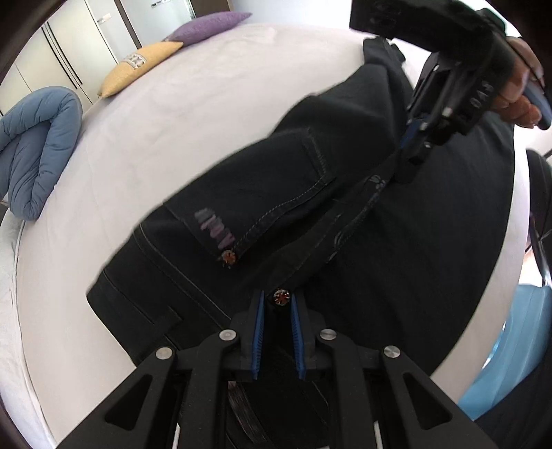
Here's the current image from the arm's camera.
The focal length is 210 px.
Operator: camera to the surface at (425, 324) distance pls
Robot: 12.0 centimetres
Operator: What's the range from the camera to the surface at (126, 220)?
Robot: 23.4 centimetres
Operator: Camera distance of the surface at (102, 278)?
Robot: 14.9 centimetres
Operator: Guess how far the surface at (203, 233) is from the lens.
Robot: 14.3 centimetres
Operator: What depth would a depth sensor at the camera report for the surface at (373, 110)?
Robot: 15.5 centimetres
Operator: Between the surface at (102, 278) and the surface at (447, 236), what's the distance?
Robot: 31.5 centimetres
